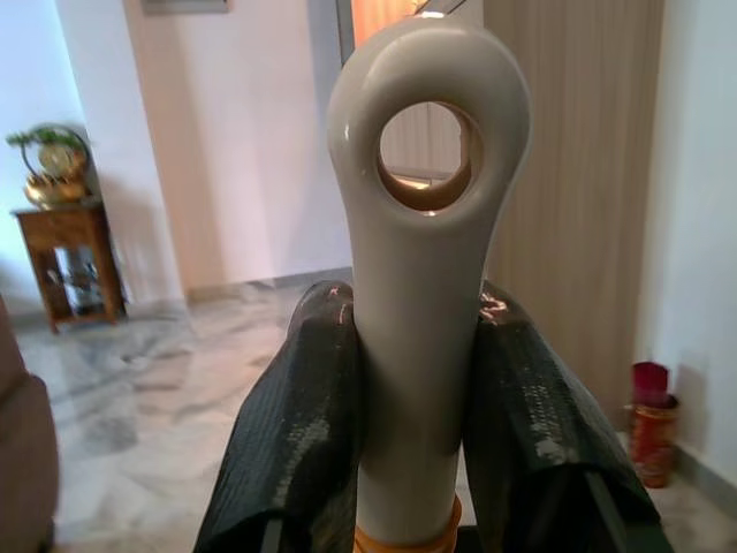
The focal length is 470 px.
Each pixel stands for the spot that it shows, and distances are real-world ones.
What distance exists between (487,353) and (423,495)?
0.105 ft

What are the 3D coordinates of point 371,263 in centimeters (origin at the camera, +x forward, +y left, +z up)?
(6.9, 0.0, 0.2)

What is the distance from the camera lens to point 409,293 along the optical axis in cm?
6.8

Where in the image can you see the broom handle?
(423, 207)

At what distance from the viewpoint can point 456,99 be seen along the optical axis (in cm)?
6.2

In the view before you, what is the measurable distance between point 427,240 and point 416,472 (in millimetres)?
44

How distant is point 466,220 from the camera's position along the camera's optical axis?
65 millimetres

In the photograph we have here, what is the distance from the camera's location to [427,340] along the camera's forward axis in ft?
0.234

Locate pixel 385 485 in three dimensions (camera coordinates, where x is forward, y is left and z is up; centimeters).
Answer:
(8.4, -0.2, -3.8)

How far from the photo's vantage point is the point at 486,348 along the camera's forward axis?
7.5 cm

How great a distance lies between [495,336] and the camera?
0.245ft

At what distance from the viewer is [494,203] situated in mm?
66

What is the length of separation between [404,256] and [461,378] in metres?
0.025

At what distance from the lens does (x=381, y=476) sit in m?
0.082

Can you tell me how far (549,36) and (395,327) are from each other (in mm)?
1124
